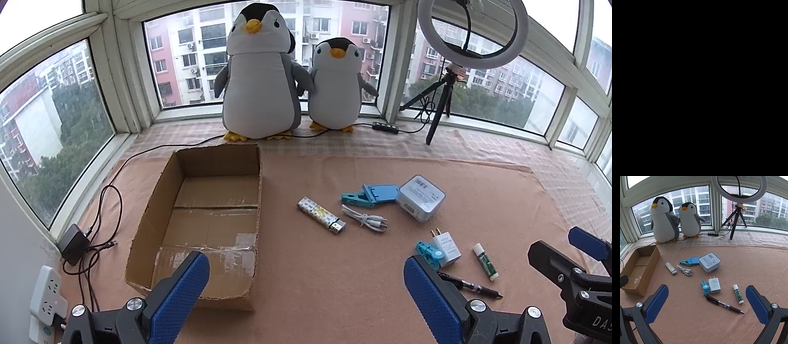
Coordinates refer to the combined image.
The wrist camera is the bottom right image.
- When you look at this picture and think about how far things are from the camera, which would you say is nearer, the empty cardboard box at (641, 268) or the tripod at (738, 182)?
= tripod
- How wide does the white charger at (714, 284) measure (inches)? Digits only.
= 1.4
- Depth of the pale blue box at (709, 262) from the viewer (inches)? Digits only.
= 14.2
